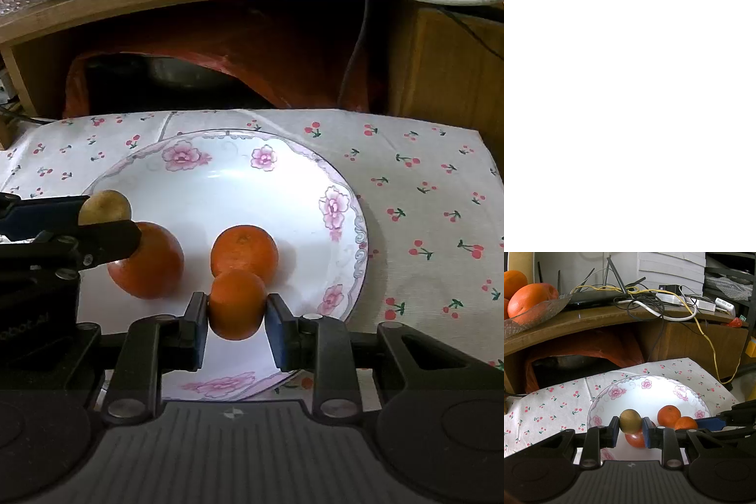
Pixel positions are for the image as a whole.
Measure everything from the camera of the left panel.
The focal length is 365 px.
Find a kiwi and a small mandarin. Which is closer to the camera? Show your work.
Kiwi: at (104, 207), depth ≈ 16.3 cm
Small mandarin: at (236, 303), depth ≈ 13.0 cm
Depths: 13.0 < 16.3
Answer: small mandarin
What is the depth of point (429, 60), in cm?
25.2
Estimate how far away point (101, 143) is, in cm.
32.1
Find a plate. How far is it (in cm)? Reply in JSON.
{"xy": [282, 182], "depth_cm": 22.8}
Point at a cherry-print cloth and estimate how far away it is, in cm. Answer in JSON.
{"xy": [429, 182], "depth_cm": 23.1}
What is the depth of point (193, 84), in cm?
38.9
